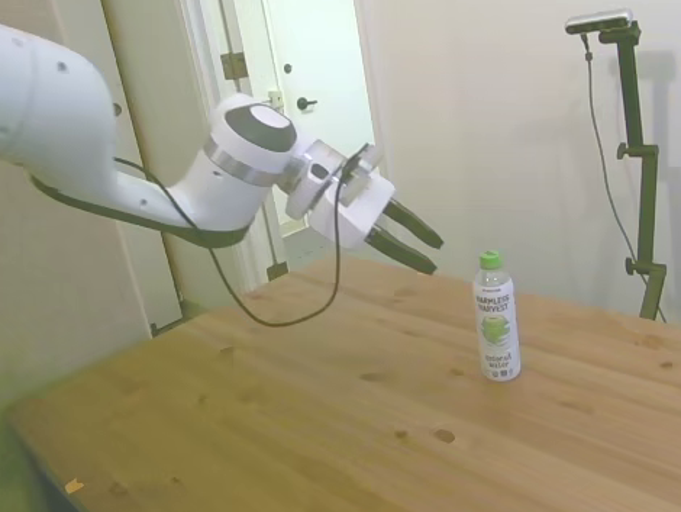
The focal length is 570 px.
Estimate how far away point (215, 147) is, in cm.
64.4
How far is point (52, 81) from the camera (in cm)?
45.9
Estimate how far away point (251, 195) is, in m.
0.670
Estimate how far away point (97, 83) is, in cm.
50.3
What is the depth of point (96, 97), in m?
0.493
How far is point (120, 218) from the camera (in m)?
0.593
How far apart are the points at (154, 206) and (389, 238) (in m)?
0.274
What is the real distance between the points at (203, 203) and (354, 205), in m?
0.179
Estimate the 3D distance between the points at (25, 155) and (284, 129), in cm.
26.6
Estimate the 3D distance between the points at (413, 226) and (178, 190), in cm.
31.9
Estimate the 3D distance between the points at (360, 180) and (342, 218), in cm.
13.7
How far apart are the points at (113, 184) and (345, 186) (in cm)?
28.4
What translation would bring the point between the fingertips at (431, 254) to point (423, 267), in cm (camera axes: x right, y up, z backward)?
-1.1, -1.2, 4.5
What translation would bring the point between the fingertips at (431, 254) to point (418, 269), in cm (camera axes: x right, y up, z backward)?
-1.8, -1.4, 4.4
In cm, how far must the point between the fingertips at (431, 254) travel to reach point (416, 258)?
5.4
